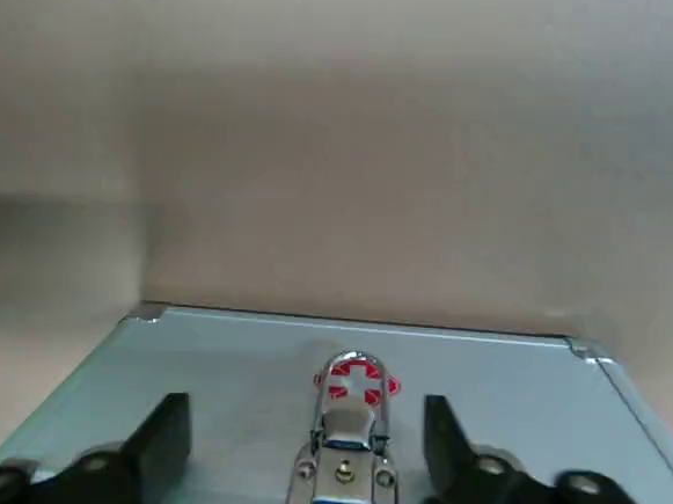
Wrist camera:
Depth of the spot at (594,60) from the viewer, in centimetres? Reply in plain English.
In camera coordinates, the spot at (594,60) has a depth of 18 centimetres.
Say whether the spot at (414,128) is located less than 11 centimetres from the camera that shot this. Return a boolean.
false
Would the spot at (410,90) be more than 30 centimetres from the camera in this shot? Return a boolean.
false
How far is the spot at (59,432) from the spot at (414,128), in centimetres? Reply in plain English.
The direct distance between the spot at (59,432) and the spot at (414,128) works out to 18 centimetres.
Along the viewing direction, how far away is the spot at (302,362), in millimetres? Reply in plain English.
The distance from the camera to the spot at (302,362) is 197 millimetres.
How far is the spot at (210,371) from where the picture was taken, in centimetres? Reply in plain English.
The distance from the camera to the spot at (210,371) is 19 centimetres.
